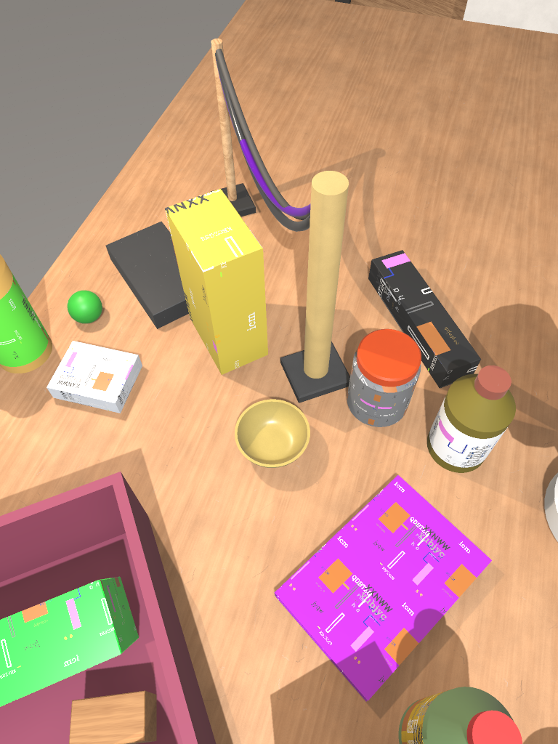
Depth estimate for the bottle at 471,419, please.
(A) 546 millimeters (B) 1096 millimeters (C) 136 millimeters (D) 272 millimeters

A

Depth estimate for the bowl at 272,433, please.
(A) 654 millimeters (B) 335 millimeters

A

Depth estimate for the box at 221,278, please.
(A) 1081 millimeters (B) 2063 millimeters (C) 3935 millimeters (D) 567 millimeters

D

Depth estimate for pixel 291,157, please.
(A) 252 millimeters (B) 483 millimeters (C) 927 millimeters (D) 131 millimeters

C

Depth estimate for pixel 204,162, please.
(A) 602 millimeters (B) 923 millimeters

B

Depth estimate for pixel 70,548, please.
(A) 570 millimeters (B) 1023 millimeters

A

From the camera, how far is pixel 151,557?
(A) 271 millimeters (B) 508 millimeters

B

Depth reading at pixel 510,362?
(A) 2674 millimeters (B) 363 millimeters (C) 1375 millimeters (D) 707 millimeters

D

